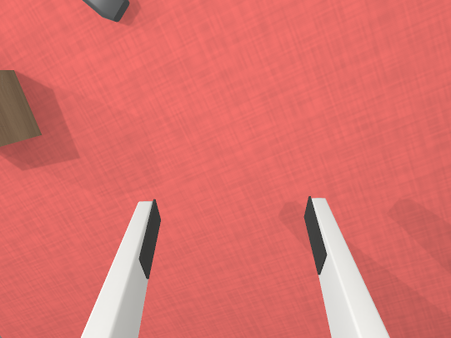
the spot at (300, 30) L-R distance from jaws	4 cm right.
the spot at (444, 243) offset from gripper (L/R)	14 cm right.
